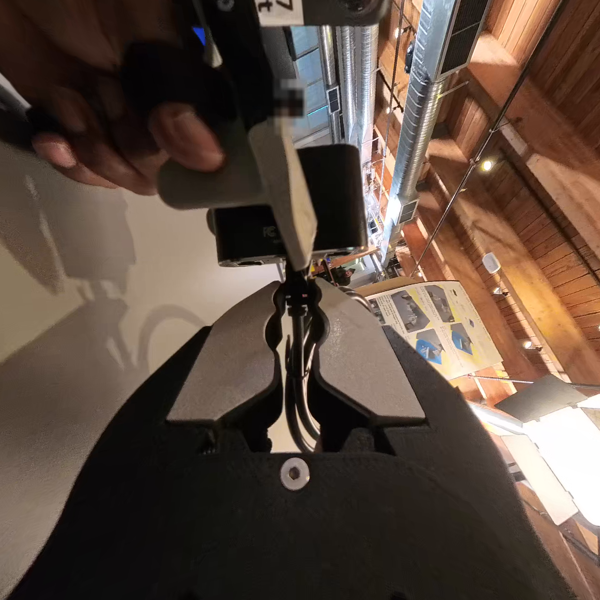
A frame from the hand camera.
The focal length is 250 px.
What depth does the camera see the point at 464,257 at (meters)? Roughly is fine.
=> Roughly 4.51 meters from the viewpoint.
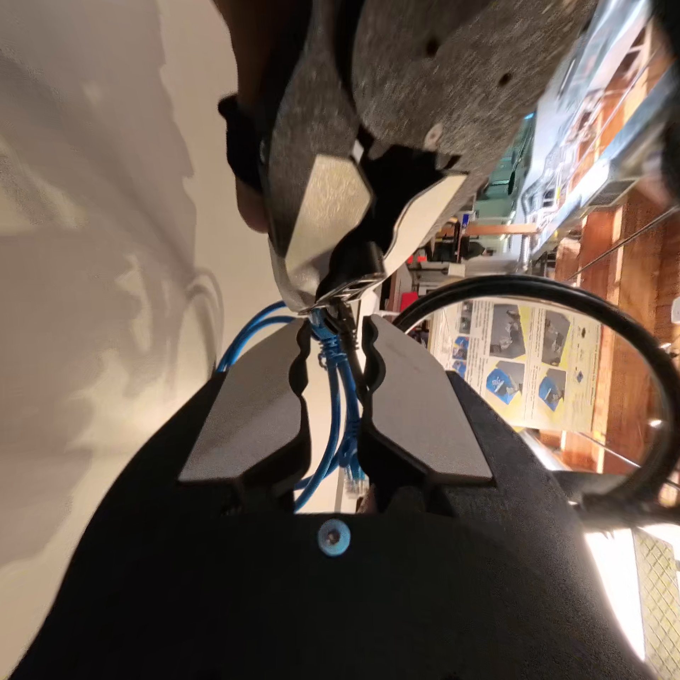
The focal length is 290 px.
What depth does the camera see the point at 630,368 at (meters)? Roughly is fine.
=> Roughly 3.62 meters from the viewpoint.
